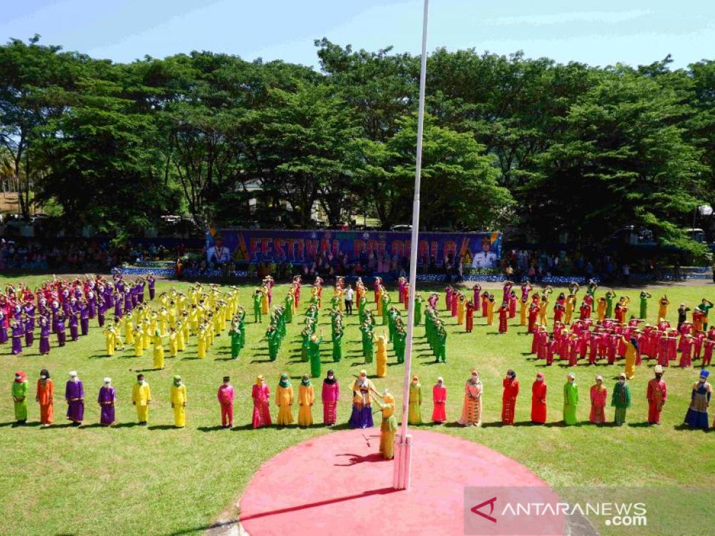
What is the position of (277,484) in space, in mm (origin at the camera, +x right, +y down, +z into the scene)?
(-1380, 3704, 9983)

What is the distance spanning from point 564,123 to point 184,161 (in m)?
26.1

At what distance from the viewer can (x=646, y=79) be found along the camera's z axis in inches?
1437

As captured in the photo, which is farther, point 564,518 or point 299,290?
point 299,290

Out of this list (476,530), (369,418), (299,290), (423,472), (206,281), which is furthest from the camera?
(206,281)

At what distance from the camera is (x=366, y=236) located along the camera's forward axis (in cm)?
3321

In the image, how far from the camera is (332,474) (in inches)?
407

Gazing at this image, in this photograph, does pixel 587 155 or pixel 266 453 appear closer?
pixel 266 453

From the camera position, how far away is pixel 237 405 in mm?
13868

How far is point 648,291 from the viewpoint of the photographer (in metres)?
29.8

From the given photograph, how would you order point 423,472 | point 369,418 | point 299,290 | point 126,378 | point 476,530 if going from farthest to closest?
point 299,290 → point 126,378 → point 369,418 → point 423,472 → point 476,530

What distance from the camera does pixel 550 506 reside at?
31.2 ft

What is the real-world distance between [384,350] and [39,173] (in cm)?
5447

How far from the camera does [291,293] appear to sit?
23501mm

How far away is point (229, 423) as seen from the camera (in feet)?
41.1

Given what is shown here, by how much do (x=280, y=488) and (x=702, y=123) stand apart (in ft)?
123

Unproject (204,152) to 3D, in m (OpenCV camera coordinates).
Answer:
(-10.99, -8.28, 41.57)

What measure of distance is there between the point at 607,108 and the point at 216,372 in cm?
2875

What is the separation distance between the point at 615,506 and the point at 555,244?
96.8 ft

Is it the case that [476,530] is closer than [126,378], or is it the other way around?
[476,530]

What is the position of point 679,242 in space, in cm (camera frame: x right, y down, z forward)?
(1779, -139, 3276)

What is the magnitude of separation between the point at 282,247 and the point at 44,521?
25.2m

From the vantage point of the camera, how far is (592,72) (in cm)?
3768
